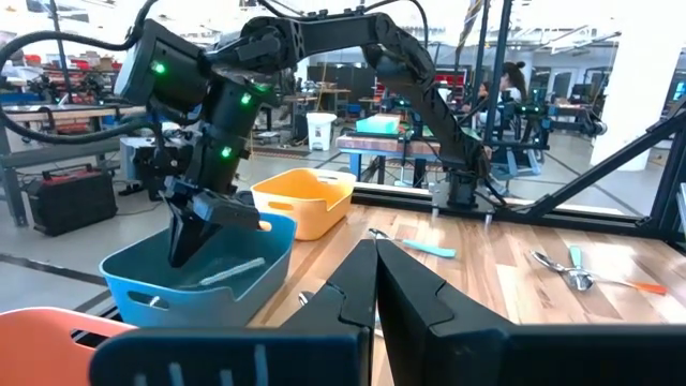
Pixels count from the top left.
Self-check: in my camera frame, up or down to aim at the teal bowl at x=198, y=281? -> Down
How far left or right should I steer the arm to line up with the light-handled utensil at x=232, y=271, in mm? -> 164 millimetres to the left
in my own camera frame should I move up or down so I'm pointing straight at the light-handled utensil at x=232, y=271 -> Down
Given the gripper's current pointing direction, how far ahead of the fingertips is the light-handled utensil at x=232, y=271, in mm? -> Roughly 308 millimetres
